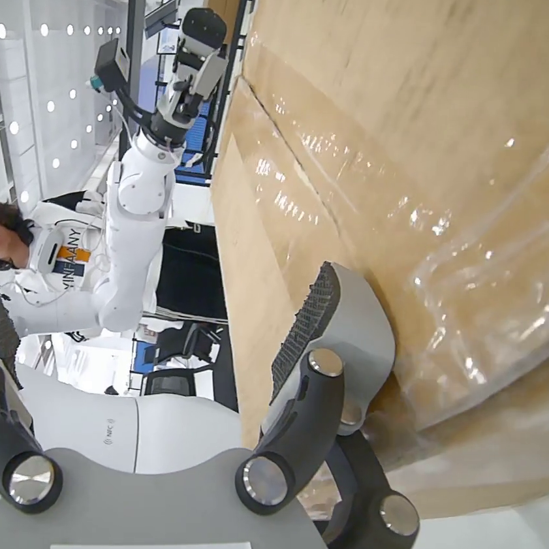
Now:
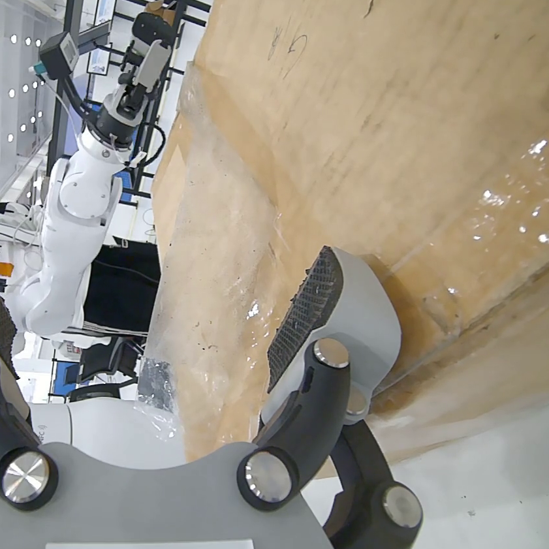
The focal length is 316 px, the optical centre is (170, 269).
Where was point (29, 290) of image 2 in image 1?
[100, 289]
